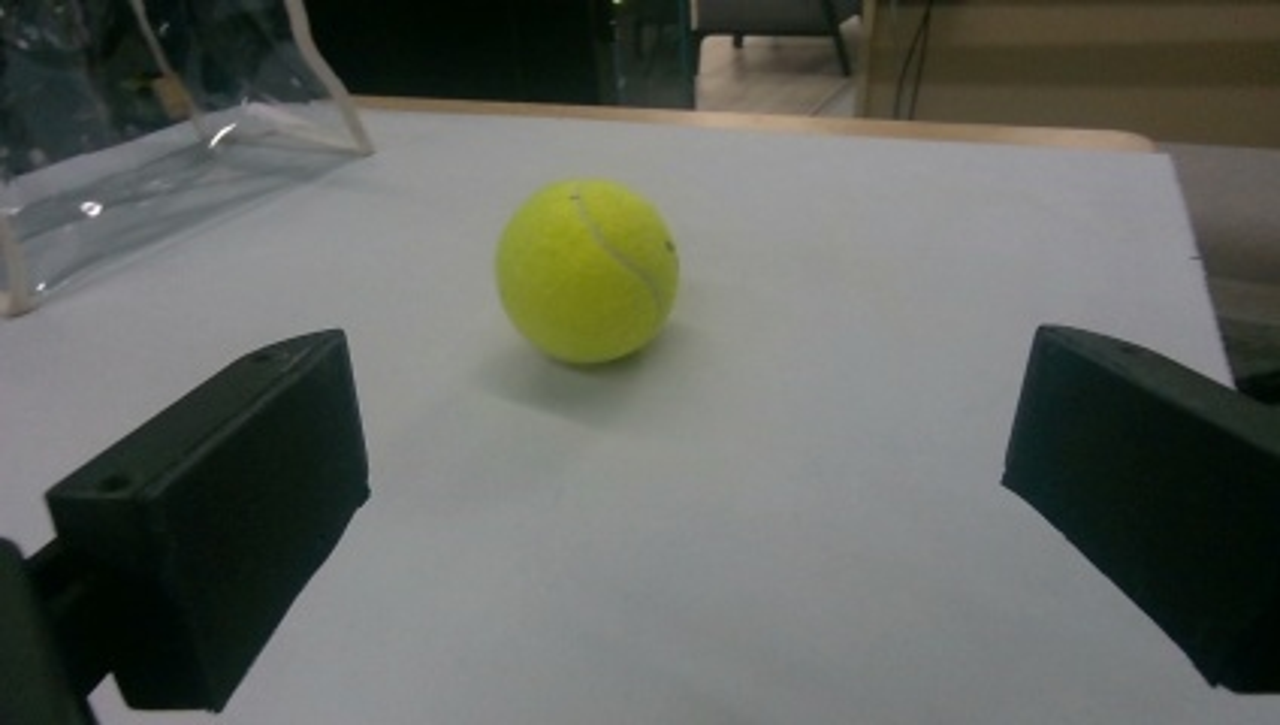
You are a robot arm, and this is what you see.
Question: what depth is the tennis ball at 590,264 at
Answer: 21 centimeters.

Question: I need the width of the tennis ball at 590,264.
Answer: 6 centimeters.

